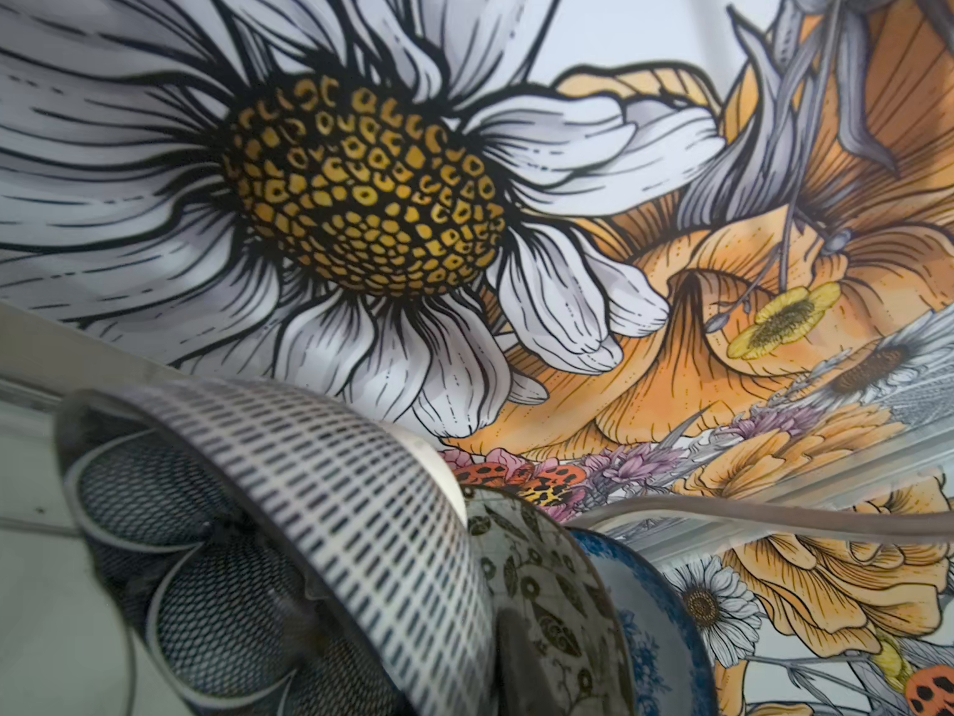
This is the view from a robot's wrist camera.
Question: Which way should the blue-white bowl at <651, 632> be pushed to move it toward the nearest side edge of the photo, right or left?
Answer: right

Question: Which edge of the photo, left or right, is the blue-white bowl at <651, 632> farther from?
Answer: left

